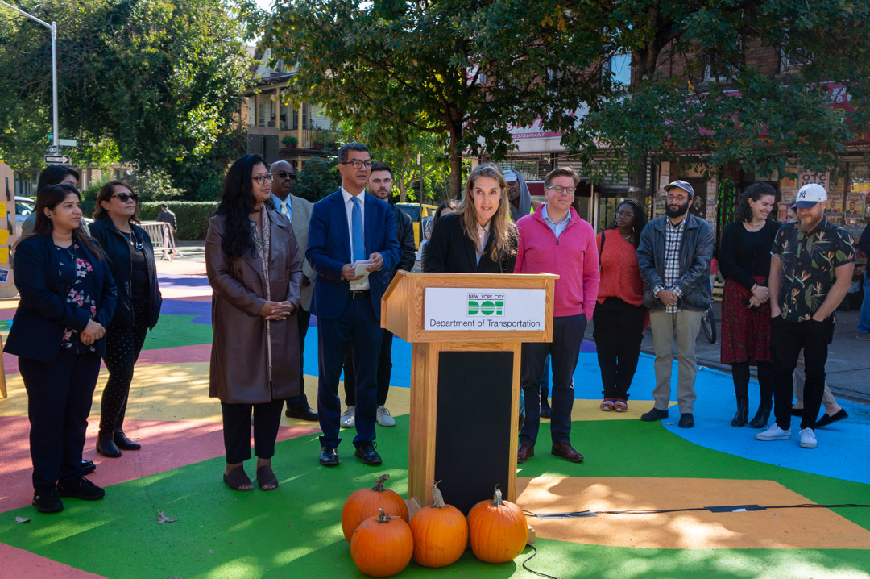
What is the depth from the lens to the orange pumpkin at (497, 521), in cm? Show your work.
Edges: (497, 487), (497, 563)
Physical size parallel to the image plane: about 36.6 cm
Size in pixels = 563 - 487 = 76 px
Focal length: about 770 px
Depth = focal length * physical size / size in pixels = 770 * 36.6 / 76 = 370.8 cm
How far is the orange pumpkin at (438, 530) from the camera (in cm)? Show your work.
Edges: (436, 482), (436, 567)
Physical size parallel to the image plane: about 40.9 cm
Size in pixels = 567 - 482 = 85 px
Depth = focal length * physical size / size in pixels = 770 * 40.9 / 85 = 370.5 cm
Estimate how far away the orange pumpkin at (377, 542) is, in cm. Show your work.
Edges: (381, 508), (381, 577)
Physical size parallel to the image plane: about 32.0 cm
Size in pixels = 577 - 508 = 69 px
Depth = focal length * physical size / size in pixels = 770 * 32.0 / 69 = 357.1 cm
